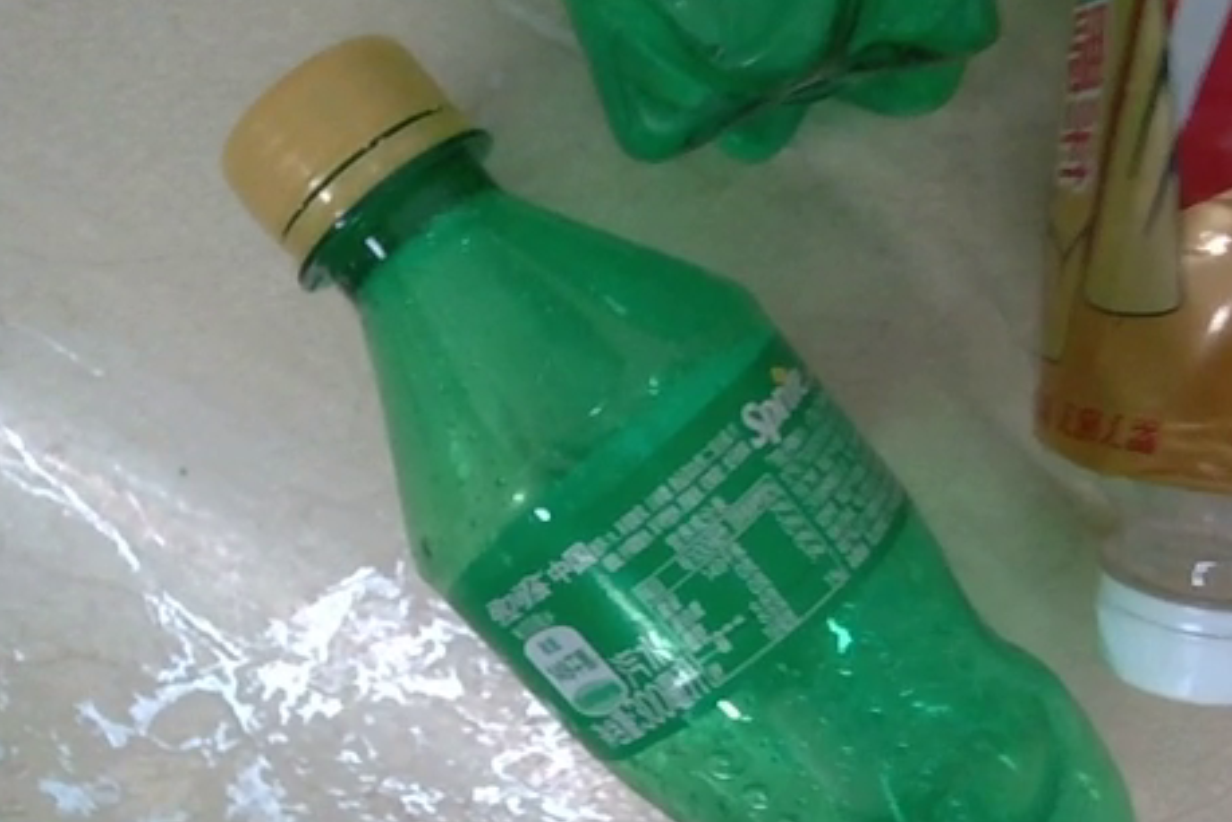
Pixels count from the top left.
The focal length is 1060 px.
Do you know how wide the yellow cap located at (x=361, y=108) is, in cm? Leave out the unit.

1.7

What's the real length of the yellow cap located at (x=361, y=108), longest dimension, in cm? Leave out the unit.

2.9

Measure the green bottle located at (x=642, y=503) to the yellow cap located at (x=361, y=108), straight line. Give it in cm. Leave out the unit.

5.9

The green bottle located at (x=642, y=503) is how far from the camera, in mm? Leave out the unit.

125

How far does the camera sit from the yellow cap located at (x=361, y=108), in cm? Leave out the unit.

12.7

